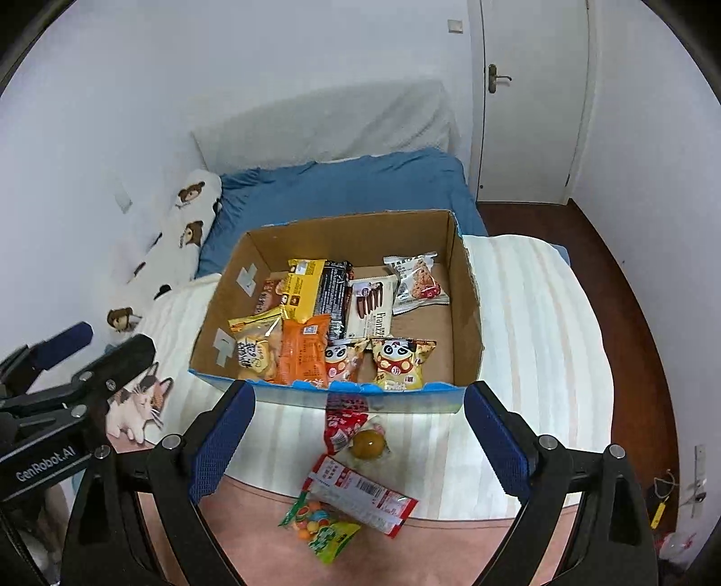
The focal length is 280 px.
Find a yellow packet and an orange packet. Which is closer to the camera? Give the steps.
Yellow packet: pixel (298, 295), depth ≈ 41.2 cm
Orange packet: pixel (301, 361), depth ≈ 34.1 cm
Compare the depths: 34.1 < 41.2
Answer: orange packet
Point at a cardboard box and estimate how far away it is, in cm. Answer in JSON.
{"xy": [361, 239], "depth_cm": 42.0}
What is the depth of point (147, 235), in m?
1.06
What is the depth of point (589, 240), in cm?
145.0
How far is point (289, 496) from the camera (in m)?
0.29
